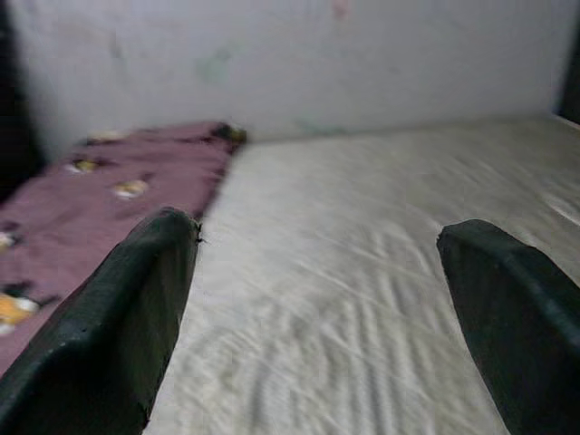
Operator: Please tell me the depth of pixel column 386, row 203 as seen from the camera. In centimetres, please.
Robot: 86.5
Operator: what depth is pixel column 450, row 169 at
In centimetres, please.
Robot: 97.6
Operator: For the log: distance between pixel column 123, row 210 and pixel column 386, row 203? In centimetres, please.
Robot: 65.3
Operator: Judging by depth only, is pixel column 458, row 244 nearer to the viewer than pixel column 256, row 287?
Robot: Yes.
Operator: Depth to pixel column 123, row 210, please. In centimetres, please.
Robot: 92.4
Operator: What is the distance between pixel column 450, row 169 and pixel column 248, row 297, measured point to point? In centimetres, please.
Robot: 65.9
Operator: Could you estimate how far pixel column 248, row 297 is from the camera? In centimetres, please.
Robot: 64.2
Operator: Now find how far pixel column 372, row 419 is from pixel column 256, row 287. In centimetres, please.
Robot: 29.7
